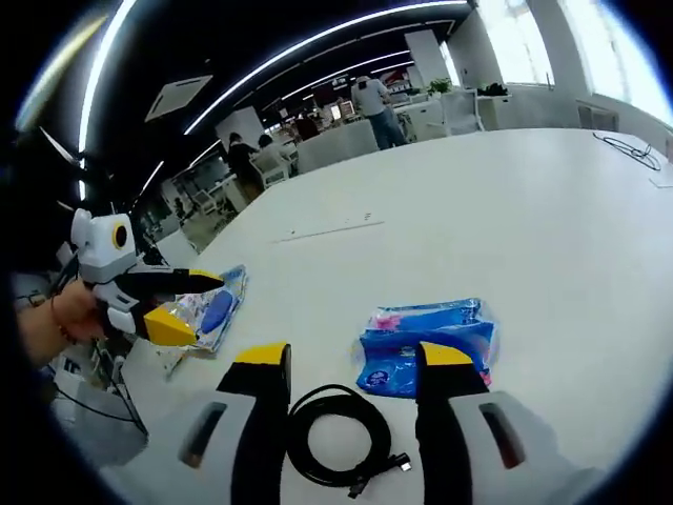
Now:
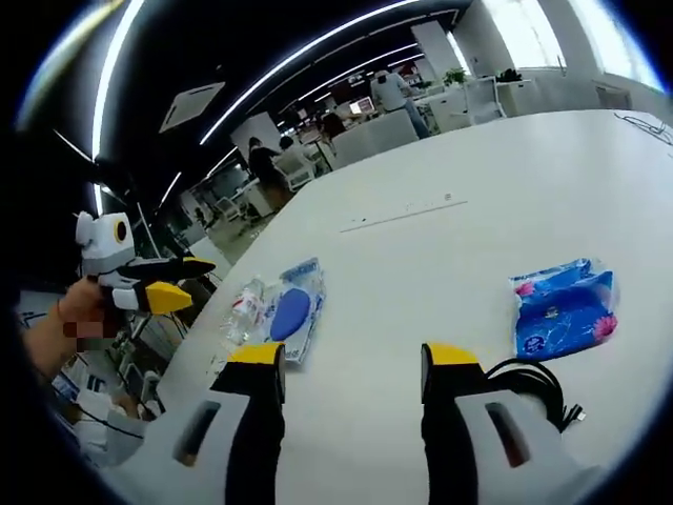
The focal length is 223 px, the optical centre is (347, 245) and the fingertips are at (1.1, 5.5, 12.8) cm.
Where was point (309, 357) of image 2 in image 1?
[221, 347]
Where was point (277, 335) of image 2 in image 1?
[204, 327]
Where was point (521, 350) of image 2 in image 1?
[362, 380]
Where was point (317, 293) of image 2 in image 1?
[236, 296]
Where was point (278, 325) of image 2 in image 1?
[207, 319]
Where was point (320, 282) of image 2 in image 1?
[242, 287]
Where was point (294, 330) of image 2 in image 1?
[216, 325]
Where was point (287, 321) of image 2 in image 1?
[213, 317]
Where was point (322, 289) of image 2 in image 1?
[241, 294]
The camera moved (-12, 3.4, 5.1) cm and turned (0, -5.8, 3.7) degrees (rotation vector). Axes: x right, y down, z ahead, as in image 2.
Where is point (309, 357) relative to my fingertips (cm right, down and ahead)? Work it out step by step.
Match in image 1: (221, 347)
Lens distortion: too large to triangulate
Estimated depth ≈ 27.9 cm
Right of the camera ≈ -5.4 cm
Down from the camera ≈ 15.5 cm
Offset = (right, down, depth) − fingertips = (-5.4, 15.5, 27.9) − (1.1, 5.5, 12.8) = (-6.5, 10.0, 15.1) cm
Would closing now pinch that exact spot? no
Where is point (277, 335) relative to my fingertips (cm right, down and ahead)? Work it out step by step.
Match in image 1: (204, 327)
Lens distortion: too large to triangulate
Estimated depth ≈ 32.7 cm
Right of the camera ≈ -11.5 cm
Down from the camera ≈ 14.5 cm
Offset = (right, down, depth) − fingertips = (-11.5, 14.5, 32.7) − (1.1, 5.5, 12.8) = (-12.6, 9.0, 19.9) cm
Would closing now pinch that exact spot? no
